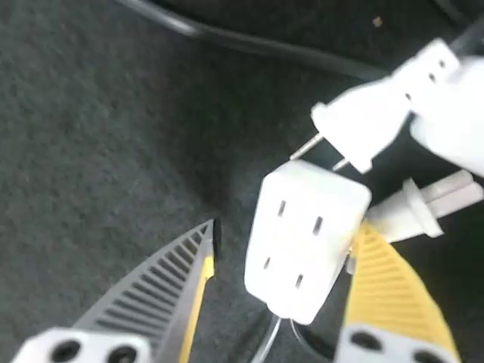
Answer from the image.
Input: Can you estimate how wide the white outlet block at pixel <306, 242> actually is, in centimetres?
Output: For the white outlet block at pixel <306, 242>, the width is 3.3 cm.
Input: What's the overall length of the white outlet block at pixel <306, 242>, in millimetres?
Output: The longest visible dimension of the white outlet block at pixel <306, 242> is 55 mm.
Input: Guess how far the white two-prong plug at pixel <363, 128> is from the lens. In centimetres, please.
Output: The white two-prong plug at pixel <363, 128> sits 10.3 cm from the camera.
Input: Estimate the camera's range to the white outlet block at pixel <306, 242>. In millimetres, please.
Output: The distance from the camera to the white outlet block at pixel <306, 242> is 115 mm.
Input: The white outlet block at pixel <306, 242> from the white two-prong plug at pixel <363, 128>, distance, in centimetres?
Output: From the white outlet block at pixel <306, 242> to the white two-prong plug at pixel <363, 128> it is 4.1 cm.
